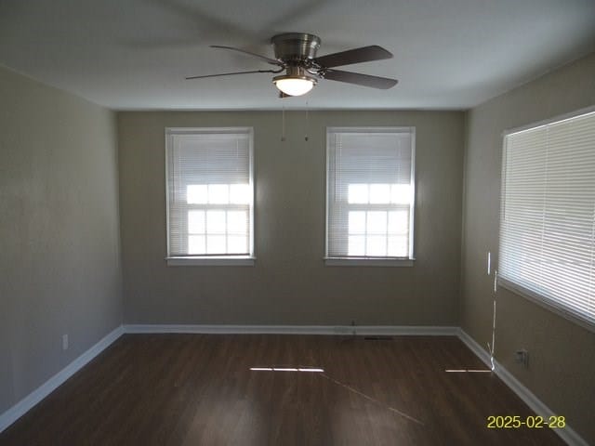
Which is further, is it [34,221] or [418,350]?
[418,350]

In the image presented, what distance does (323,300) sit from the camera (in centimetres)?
453

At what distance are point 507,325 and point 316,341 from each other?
1.85m

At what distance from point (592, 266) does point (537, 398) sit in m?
1.16

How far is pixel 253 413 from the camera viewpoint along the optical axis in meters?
2.94

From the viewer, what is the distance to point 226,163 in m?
4.45

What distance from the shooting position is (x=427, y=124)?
14.3ft

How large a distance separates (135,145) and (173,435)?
302 cm

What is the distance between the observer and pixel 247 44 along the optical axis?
231cm

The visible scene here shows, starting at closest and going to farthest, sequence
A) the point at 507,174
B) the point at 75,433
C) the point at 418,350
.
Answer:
1. the point at 75,433
2. the point at 507,174
3. the point at 418,350

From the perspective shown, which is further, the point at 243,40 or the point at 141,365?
the point at 141,365

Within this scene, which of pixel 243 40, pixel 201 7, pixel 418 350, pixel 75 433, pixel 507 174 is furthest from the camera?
pixel 418 350

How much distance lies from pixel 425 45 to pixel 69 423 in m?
3.35

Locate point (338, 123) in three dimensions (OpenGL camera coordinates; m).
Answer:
(0.44, 1.07, -4.39)

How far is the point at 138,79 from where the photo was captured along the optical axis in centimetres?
304

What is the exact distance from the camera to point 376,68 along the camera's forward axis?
2.80 metres

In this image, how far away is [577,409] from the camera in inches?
98.5

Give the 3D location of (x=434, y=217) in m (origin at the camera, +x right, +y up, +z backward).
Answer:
(1.49, 0.06, -4.43)

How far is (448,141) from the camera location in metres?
4.38

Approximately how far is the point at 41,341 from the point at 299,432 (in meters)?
2.09

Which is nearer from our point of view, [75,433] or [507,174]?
[75,433]

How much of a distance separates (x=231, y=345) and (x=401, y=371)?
67.2 inches

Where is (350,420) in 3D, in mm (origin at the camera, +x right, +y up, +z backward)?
(372, -1376, -2844)
